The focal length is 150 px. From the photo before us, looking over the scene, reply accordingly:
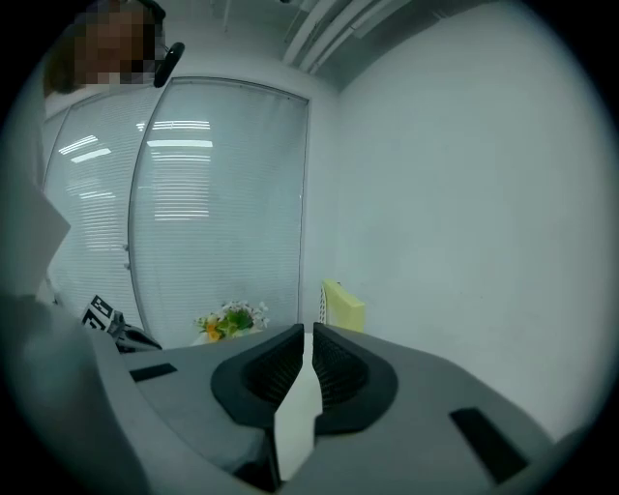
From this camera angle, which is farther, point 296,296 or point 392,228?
point 296,296

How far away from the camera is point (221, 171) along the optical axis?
30.47 inches

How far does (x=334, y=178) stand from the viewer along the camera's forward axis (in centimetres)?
108.8

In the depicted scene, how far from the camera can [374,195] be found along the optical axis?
0.790 metres

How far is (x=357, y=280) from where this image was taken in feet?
2.948

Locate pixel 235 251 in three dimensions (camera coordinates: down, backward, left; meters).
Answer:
(0.026, -0.859, 0.471)

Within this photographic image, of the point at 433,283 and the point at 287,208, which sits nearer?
the point at 433,283

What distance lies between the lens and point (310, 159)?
0.994 meters

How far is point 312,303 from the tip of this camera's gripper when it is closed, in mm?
1034

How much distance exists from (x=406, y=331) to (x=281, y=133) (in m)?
1.463

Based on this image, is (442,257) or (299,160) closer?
(442,257)

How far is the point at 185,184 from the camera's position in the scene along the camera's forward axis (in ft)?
2.248

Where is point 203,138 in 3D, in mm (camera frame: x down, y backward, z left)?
(-709, -690, 694)

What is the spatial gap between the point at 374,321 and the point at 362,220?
613 mm

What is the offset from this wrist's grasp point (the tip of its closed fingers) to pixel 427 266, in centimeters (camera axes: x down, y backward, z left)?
(2.8, -42.9, -51.4)

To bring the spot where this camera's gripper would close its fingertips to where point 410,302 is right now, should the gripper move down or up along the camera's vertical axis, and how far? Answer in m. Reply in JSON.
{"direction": "down", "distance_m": 0.205}

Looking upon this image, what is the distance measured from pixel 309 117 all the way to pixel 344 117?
0.312m

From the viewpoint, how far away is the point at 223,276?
2.732 feet

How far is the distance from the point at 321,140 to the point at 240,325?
1.341 metres

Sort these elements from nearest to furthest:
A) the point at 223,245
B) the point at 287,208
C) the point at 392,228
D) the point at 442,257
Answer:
the point at 442,257, the point at 392,228, the point at 223,245, the point at 287,208

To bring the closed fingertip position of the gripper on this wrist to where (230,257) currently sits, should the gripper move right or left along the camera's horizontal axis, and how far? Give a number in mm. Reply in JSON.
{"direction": "left", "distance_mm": 493}

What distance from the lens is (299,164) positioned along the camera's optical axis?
98.8 centimetres

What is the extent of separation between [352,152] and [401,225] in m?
0.673

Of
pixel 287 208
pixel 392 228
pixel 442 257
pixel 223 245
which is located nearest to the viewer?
pixel 442 257

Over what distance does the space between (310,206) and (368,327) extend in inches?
34.88

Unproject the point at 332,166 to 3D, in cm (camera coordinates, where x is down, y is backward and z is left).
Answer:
(-64.8, -107.3, -17.3)

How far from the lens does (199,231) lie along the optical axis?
755 mm
